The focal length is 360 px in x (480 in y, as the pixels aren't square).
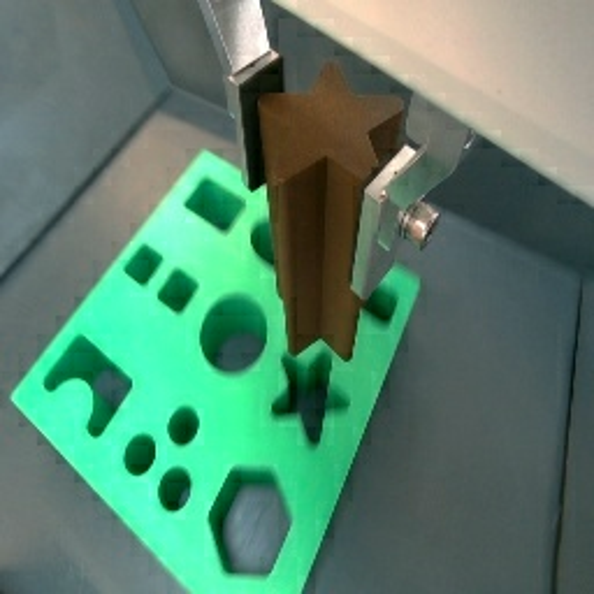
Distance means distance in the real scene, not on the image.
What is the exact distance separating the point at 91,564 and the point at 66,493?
0.048 m

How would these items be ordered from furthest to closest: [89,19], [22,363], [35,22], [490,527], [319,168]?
1. [89,19]
2. [35,22]
3. [22,363]
4. [490,527]
5. [319,168]

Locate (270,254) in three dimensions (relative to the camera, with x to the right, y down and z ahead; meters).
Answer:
(-0.020, -0.031, 0.354)

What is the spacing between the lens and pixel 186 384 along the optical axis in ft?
0.874

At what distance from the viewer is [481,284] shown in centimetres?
35.7

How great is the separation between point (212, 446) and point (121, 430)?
65mm

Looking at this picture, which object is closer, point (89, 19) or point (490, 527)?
point (490, 527)

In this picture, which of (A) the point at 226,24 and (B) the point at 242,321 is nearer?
(A) the point at 226,24

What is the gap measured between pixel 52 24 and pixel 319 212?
1.439 ft

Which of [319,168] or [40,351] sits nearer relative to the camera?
[319,168]

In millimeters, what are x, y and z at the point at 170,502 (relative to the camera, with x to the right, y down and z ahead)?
(-85, 109, 255)

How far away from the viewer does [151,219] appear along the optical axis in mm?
331

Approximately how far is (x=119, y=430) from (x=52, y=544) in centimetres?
9.1

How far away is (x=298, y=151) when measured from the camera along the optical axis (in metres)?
0.125

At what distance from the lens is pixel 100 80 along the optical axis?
17.10 inches

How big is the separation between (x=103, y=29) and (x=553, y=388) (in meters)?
0.566

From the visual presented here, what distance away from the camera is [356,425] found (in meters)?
0.254

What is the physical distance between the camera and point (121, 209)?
40.1 cm

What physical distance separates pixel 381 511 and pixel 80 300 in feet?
1.024

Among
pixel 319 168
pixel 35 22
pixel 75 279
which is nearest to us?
pixel 319 168

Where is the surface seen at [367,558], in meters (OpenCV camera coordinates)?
(0.057, 0.144, 0.263)

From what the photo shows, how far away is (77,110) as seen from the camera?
0.417 m

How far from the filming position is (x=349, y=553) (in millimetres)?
265
